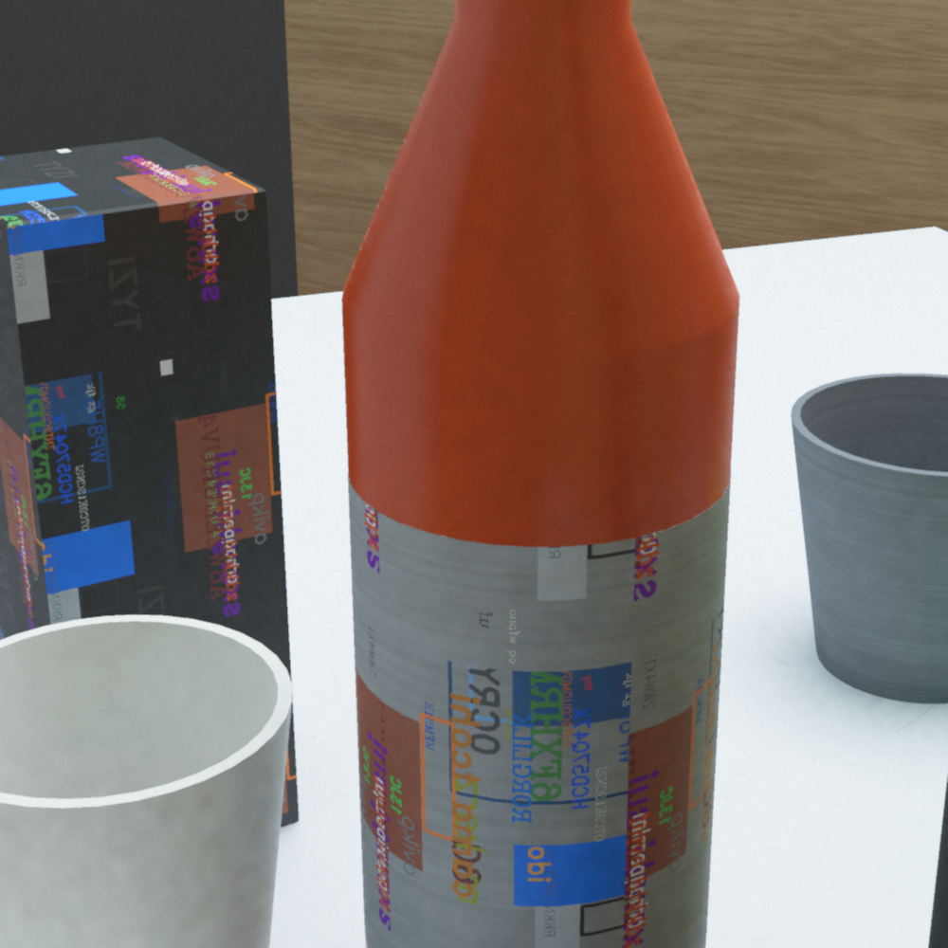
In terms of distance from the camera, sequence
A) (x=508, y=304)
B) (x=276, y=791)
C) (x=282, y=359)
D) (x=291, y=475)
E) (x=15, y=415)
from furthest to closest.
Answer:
(x=282, y=359)
(x=291, y=475)
(x=15, y=415)
(x=276, y=791)
(x=508, y=304)

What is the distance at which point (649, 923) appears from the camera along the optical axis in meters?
0.362

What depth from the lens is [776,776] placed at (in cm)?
52.9

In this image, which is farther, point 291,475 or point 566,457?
point 291,475

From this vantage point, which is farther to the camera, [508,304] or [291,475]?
[291,475]

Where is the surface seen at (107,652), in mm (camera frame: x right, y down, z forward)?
(-85, 42, 416)

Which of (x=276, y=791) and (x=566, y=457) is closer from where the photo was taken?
(x=566, y=457)

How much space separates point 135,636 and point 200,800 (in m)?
0.072

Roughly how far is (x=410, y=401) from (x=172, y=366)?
0.136 meters

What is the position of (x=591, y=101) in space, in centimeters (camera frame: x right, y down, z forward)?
(2.0, -6.4, 31.0)

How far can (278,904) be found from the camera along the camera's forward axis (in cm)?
47.3

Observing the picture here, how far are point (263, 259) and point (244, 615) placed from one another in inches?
3.81

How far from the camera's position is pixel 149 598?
459 millimetres

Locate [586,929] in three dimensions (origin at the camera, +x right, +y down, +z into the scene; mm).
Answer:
(22, 90, 355)

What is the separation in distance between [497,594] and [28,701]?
0.139 m

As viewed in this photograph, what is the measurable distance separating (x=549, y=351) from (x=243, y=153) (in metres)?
1.428

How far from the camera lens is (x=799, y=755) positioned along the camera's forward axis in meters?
0.540

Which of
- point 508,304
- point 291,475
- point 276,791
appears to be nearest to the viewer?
point 508,304

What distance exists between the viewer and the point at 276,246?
68.25 inches

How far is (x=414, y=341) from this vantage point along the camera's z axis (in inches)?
12.41

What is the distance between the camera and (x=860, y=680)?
0.573 meters

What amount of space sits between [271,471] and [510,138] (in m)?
0.176

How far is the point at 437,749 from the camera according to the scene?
1.132 feet
